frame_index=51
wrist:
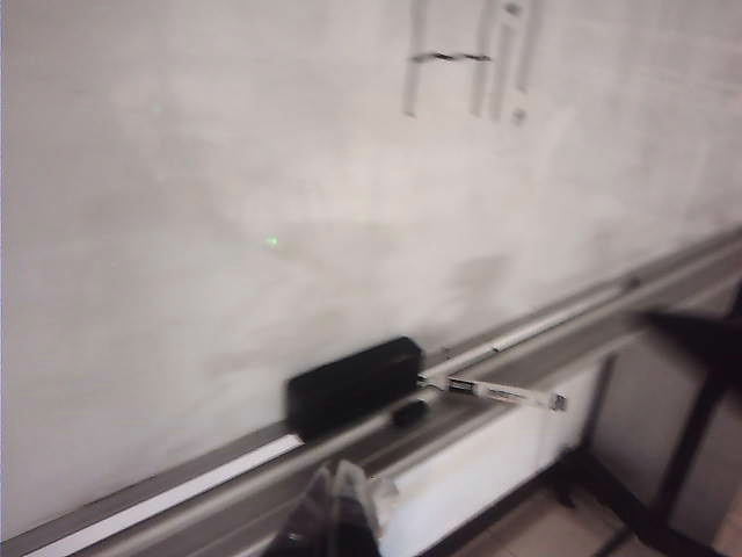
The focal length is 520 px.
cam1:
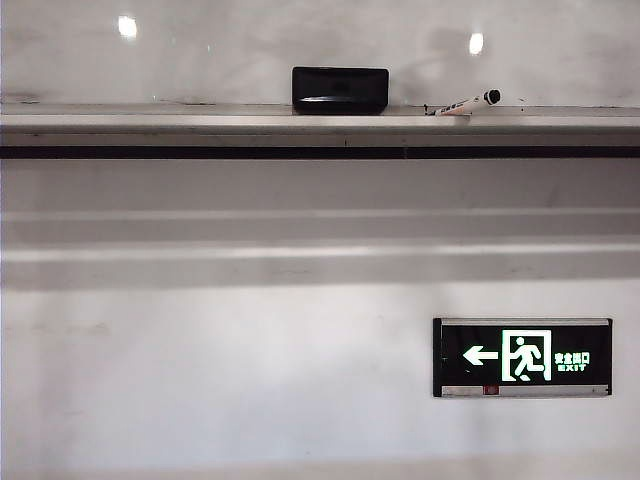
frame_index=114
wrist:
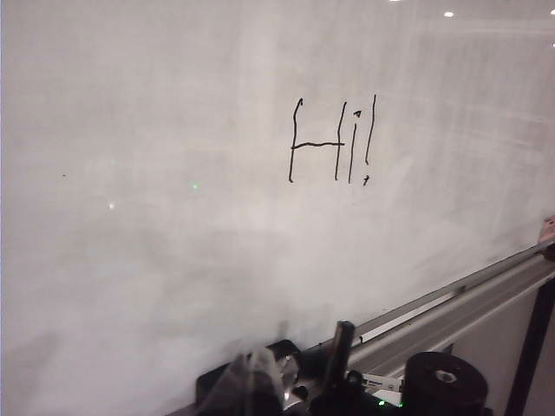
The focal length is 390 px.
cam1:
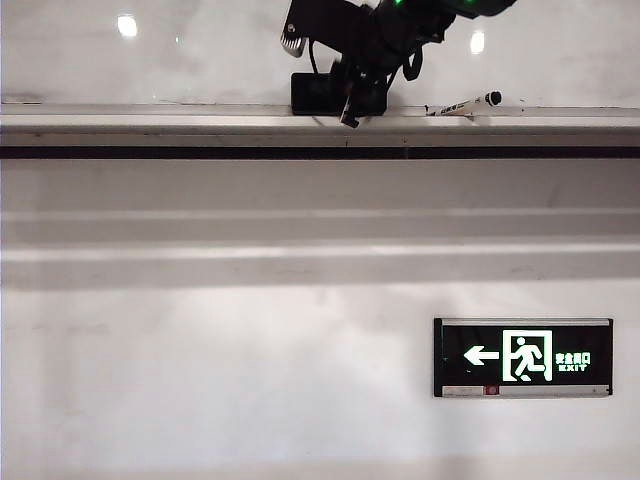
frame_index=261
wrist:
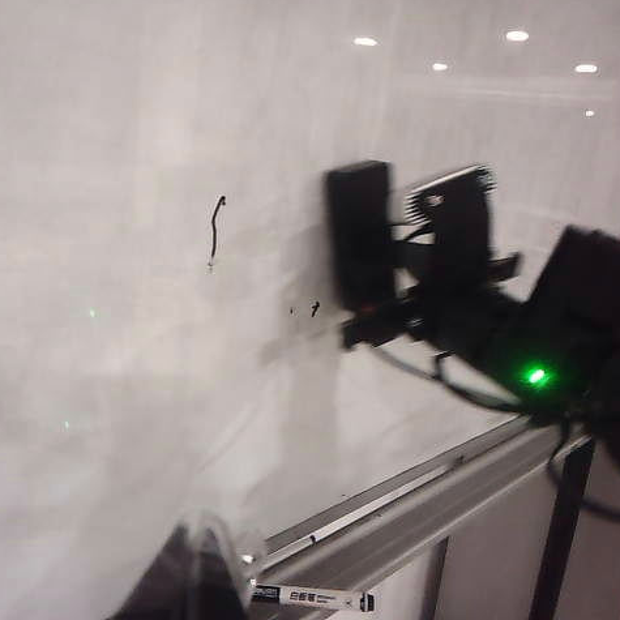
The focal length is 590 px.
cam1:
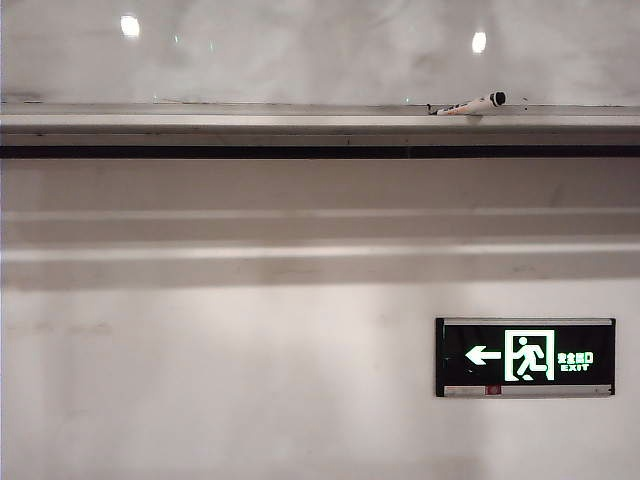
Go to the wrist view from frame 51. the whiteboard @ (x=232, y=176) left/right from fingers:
Left: 3.3 inches
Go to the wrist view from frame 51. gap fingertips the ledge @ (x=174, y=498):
13.8 inches
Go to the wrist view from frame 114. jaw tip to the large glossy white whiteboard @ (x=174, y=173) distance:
10.5 inches
